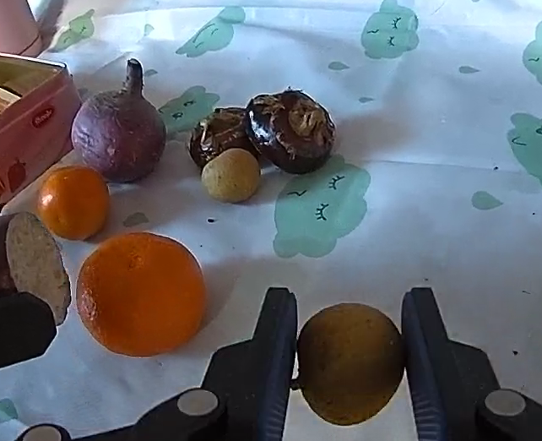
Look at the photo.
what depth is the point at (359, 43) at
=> 35.6cm.
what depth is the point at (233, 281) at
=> 20.7cm.
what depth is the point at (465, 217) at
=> 20.9cm.
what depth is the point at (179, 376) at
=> 17.7cm.
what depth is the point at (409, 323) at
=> 11.1cm.
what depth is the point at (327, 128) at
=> 24.7cm.
